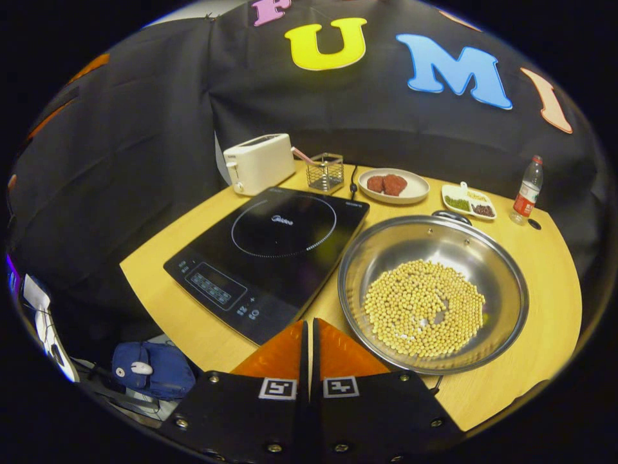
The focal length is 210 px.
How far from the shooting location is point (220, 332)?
0.241 metres

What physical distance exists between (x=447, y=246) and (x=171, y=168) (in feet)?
3.568

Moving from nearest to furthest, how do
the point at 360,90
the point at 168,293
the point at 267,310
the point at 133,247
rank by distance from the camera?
the point at 267,310 → the point at 168,293 → the point at 360,90 → the point at 133,247

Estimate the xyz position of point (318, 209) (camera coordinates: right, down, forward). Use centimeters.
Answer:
(1.8, -4.8, 39.5)

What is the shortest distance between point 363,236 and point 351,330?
14.9 centimetres

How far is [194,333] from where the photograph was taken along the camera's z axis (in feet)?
0.778

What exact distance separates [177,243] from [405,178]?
0.672 metres

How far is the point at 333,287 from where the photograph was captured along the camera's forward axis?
298 mm

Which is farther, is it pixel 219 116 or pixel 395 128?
pixel 219 116

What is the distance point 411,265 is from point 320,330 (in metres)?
0.241

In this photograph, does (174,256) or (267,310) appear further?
(174,256)

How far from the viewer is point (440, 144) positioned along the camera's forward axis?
503mm

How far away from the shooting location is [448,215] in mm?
325

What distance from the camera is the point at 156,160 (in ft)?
2.372

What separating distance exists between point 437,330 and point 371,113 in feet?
2.247

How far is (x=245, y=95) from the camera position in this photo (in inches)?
27.06

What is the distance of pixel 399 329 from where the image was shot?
8.61 inches

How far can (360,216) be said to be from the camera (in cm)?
36.8

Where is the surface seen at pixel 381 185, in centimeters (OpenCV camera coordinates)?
(19.9, -14.6, 53.1)

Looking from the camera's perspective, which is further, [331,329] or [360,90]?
[360,90]

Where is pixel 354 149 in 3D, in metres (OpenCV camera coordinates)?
(0.163, -0.337, 0.676)

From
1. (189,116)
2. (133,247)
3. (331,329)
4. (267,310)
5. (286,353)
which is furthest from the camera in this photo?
(189,116)

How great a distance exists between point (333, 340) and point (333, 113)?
74.9cm
